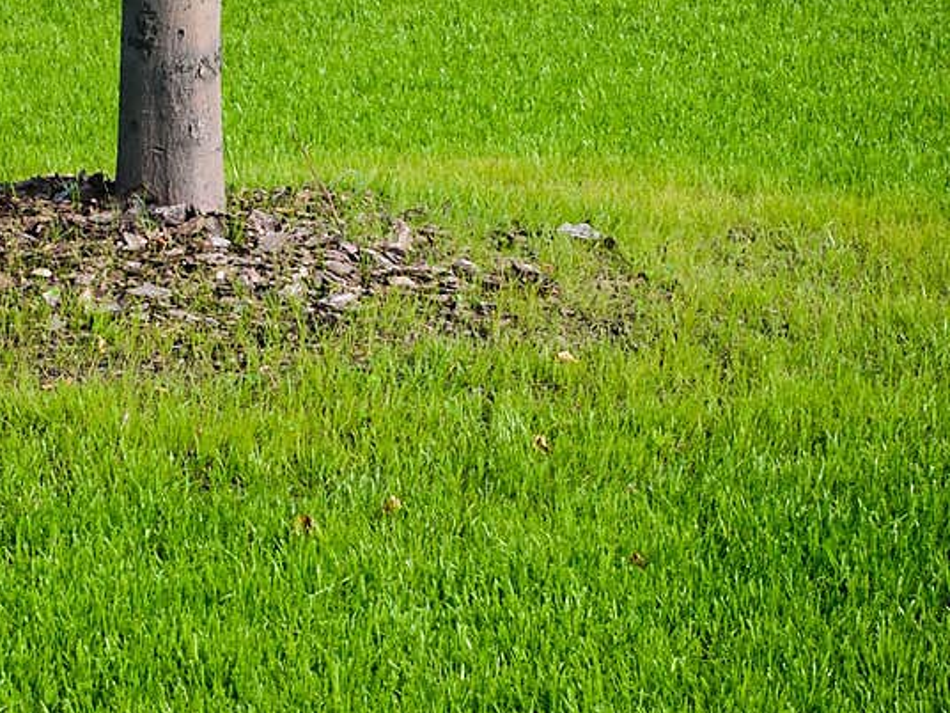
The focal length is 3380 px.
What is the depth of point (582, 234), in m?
12.187
